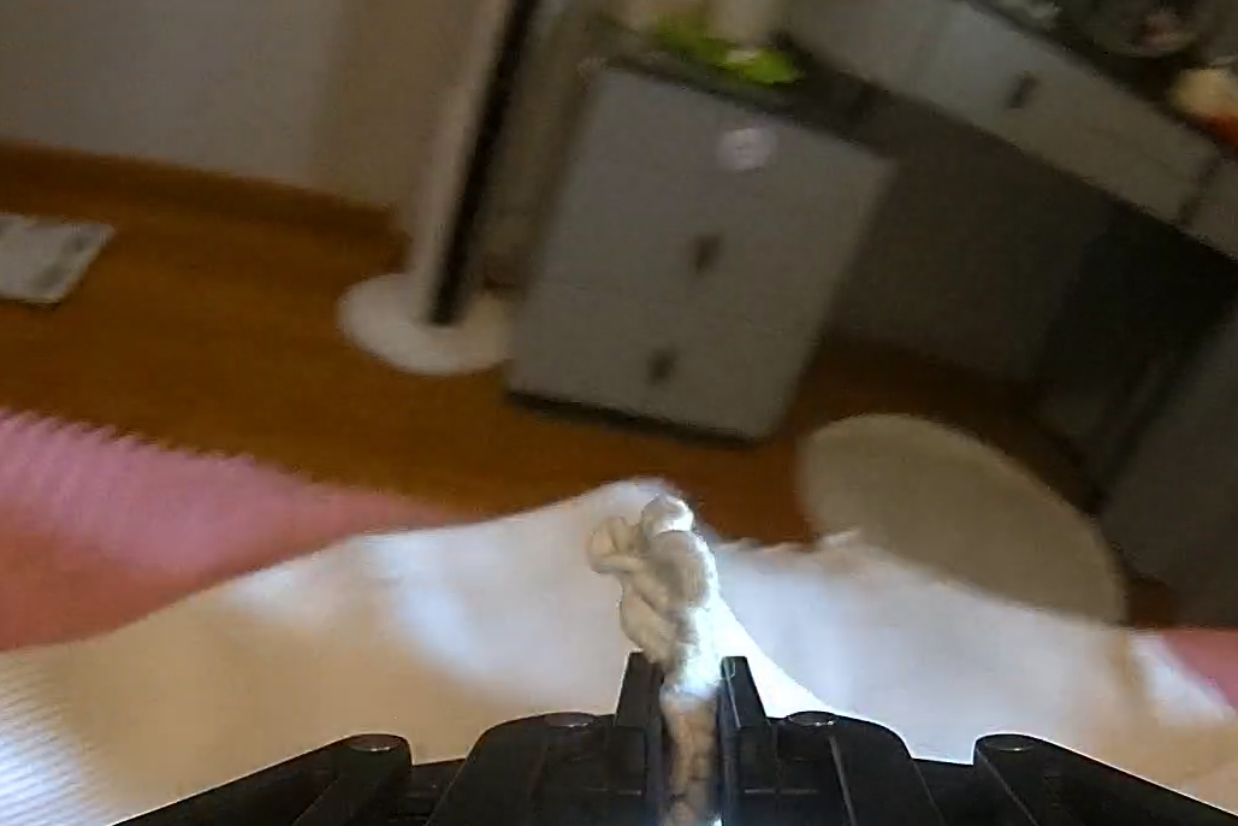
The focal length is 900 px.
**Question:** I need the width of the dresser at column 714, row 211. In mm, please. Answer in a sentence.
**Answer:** The dresser at column 714, row 211 has a width of 392 mm.

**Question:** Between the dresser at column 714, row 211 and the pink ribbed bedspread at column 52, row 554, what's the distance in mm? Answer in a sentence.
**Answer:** The distance from the dresser at column 714, row 211 to the pink ribbed bedspread at column 52, row 554 is 961 mm.

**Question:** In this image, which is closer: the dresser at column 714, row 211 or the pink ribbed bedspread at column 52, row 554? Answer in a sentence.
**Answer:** In this photo, of the dresser at column 714, row 211 and the pink ribbed bedspread at column 52, row 554, the one closer to the camera is the pink ribbed bedspread.

